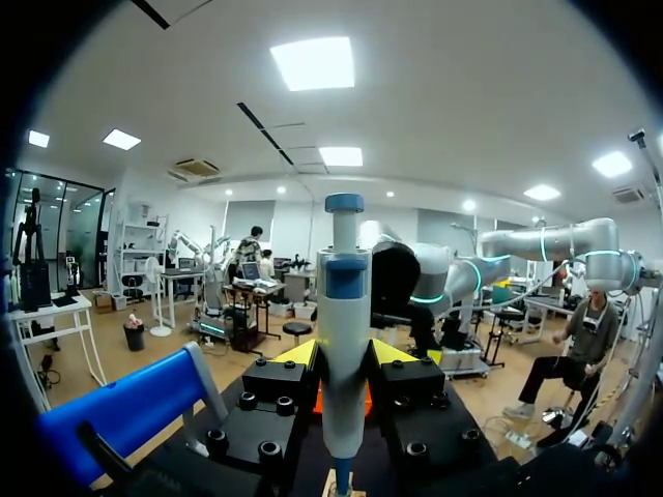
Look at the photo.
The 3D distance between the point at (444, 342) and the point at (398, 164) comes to 2.6m.
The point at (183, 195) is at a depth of 4.2m.
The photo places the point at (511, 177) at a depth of 2.6m.
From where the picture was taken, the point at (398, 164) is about 3.1m away.
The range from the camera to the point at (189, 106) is 1.5m.
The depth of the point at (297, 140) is 2.6m.
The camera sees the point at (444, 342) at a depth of 2.0m.
